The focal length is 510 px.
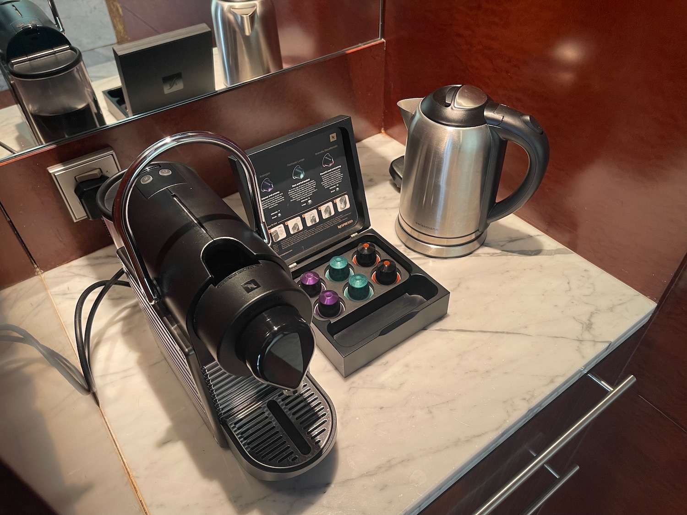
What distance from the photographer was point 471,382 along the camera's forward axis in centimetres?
65

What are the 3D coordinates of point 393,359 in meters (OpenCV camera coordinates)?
(0.07, 0.14, 0.68)

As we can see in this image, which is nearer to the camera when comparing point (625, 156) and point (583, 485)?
point (625, 156)

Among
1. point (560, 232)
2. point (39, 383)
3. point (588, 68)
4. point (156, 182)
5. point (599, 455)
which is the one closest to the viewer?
point (39, 383)

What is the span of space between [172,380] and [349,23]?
693mm

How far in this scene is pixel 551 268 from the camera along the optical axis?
0.80 meters

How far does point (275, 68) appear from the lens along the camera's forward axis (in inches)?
34.3

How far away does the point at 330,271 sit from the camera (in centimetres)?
73

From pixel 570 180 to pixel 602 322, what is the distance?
0.21m

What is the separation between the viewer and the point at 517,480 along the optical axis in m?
0.71

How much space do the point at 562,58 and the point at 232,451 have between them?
25.9 inches

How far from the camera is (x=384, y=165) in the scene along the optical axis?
1016 mm

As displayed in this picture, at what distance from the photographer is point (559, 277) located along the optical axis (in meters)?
0.79

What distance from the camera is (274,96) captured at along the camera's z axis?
34.5 inches

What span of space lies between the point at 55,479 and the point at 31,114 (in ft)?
1.82

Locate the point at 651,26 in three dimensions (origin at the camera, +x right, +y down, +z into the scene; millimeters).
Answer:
(359, -270, 593)

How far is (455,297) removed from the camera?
0.76 m

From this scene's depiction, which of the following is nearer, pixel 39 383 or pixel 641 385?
pixel 39 383

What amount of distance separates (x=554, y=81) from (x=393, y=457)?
1.81 ft

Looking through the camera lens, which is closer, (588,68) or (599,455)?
(588,68)

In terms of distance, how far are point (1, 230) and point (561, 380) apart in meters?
0.79

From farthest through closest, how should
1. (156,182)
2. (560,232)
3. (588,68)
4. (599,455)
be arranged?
(599,455) → (560,232) → (588,68) → (156,182)

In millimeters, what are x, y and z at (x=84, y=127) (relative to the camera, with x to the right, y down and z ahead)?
(-370, -186, 727)
